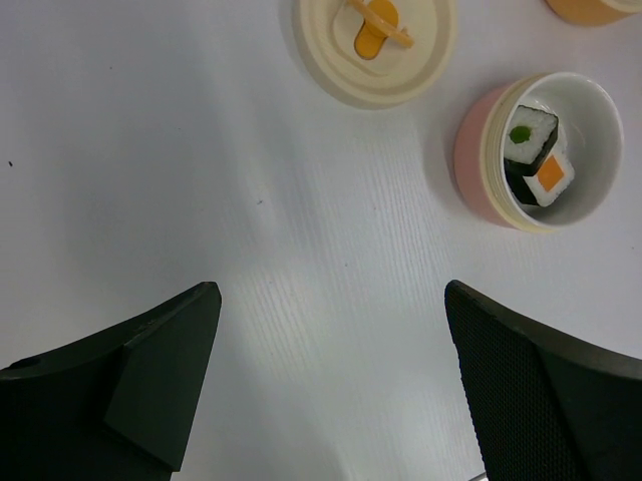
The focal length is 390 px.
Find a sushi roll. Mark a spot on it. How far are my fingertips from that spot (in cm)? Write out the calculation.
Where the fingertips would meet: at (328, 291), depth ≈ 14.9 cm
Sushi roll: at (532, 135), depth ≈ 27.1 cm
Ahead = object depth - fingertip depth = 27.1 - 14.9 = 12.2 cm
Right of the fingertips ≈ 14.2 cm
Down from the fingertips ≈ -9.3 cm
Straight-line distance = √(ahead² + right² + down²) = √(12.2² + 14.2² + (-9.3)²) = 20.9 cm
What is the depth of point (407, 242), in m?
0.31
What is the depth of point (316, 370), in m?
0.30
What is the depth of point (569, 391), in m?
0.07
